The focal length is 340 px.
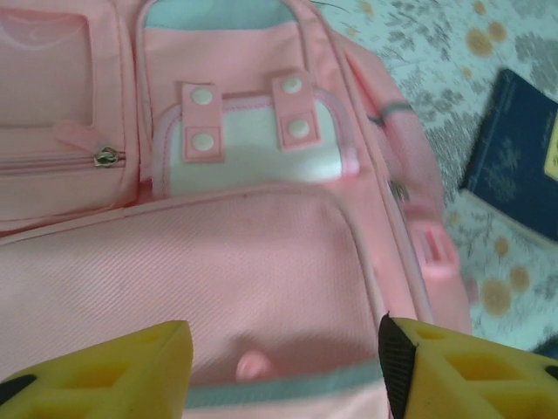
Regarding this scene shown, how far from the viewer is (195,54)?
0.757ft

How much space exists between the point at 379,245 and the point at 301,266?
1.72 inches

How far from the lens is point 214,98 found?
8.59 inches

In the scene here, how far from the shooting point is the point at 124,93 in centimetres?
21.6

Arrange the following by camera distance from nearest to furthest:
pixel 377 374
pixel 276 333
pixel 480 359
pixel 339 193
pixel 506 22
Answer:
pixel 480 359, pixel 377 374, pixel 276 333, pixel 339 193, pixel 506 22

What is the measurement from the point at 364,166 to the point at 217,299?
4.50 inches

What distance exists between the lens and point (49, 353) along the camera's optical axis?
0.527 ft

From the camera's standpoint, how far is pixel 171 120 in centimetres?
20.9

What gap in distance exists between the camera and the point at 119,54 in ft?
0.722

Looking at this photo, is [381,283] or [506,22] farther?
[506,22]

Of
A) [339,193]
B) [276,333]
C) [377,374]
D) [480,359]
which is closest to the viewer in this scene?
[480,359]

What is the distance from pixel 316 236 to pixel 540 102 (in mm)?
404

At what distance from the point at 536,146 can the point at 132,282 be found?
44.9 cm

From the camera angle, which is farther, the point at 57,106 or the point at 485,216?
the point at 485,216

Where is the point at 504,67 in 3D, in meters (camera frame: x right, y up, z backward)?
(0.278, 0.178, -0.420)

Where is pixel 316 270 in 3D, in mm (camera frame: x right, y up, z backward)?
(18, -31, -177)

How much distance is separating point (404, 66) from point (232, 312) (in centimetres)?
33.4

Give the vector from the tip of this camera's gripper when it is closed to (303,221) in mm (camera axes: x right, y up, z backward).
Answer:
(10, 28, -88)

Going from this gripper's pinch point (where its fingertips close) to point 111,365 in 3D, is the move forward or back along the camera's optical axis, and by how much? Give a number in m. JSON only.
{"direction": "back", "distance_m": 0.023}

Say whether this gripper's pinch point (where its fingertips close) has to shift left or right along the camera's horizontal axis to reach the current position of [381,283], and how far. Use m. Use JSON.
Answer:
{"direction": "right", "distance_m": 0.048}

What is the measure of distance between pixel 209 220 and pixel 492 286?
1.034 feet

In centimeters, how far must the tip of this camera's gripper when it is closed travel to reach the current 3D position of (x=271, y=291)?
8.1

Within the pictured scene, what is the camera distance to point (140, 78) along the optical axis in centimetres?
21.9

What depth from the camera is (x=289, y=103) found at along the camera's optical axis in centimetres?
21.2

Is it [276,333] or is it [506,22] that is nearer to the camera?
[276,333]

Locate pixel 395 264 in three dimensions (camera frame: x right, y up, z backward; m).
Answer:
(0.060, -0.029, -0.180)

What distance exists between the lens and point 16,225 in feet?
0.585
